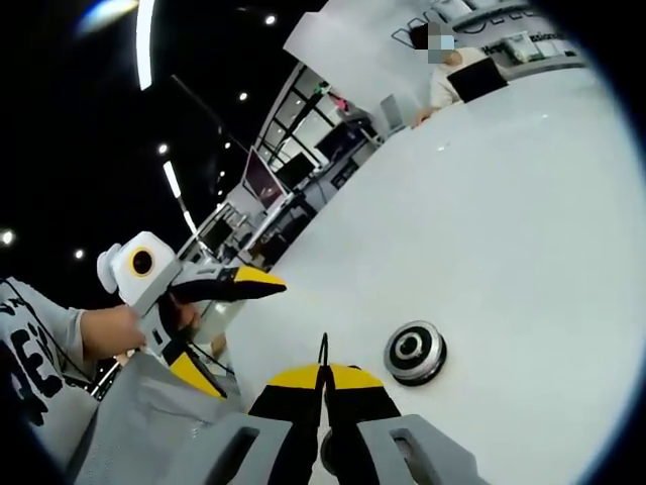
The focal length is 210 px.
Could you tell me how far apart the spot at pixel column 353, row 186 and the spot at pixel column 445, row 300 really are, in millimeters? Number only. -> 599
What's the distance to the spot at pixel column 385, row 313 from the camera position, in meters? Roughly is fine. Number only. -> 0.19
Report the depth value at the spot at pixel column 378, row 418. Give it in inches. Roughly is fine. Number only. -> 2
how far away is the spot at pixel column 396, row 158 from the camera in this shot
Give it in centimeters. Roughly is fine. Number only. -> 57
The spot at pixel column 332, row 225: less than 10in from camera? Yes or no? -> no
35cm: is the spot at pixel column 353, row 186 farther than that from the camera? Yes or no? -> yes
